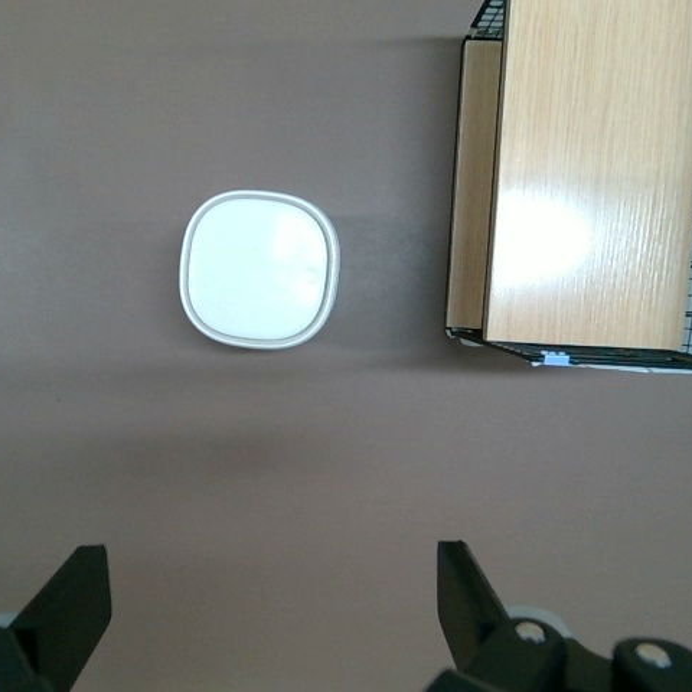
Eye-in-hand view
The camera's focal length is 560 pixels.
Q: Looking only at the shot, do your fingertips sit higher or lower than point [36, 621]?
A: In the shot, the fingertips appear higher than point [36, 621].
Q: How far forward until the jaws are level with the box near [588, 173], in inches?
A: Close to 11.4 inches.
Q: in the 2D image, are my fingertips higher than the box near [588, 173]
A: No.
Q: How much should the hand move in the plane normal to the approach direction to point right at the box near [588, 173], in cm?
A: Shift 21.9 centimetres to the right and 15.1 centimetres up.
